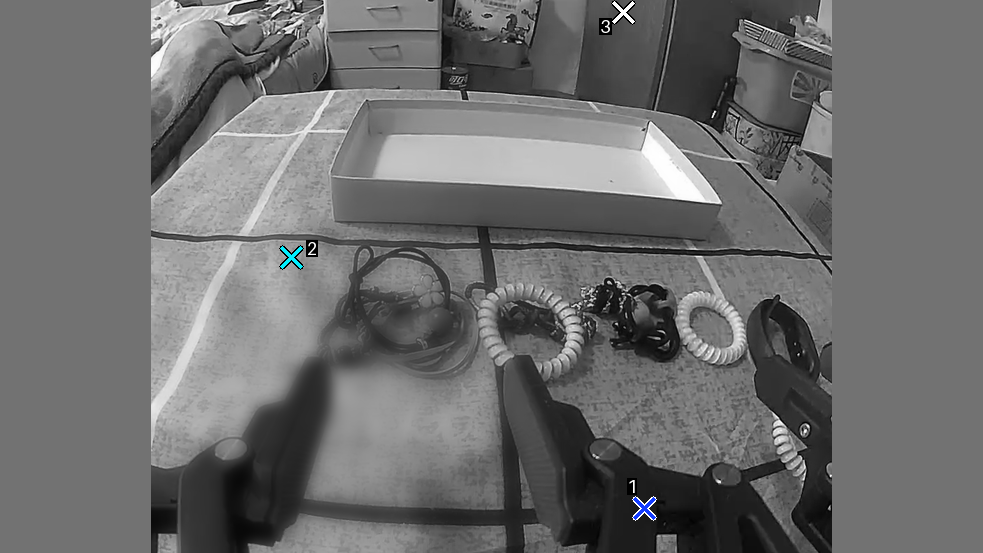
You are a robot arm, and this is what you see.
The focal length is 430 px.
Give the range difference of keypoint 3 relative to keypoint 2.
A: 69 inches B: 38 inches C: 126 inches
B
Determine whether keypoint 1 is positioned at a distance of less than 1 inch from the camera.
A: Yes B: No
B
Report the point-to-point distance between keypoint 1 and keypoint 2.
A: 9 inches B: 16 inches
A
